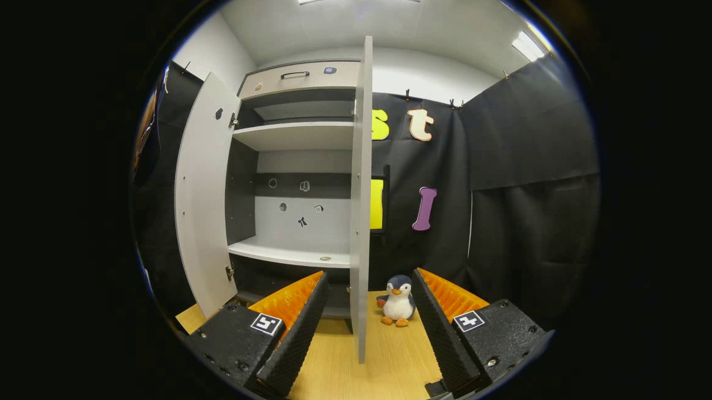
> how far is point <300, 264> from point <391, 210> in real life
67.0cm
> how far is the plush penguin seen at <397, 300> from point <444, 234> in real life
66.8cm
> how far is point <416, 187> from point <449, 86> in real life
113.2cm
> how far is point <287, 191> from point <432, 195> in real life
83.2cm
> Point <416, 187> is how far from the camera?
108.4cm
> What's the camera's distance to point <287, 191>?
84.8cm
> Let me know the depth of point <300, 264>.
54.2cm
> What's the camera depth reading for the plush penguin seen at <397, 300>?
59.2cm
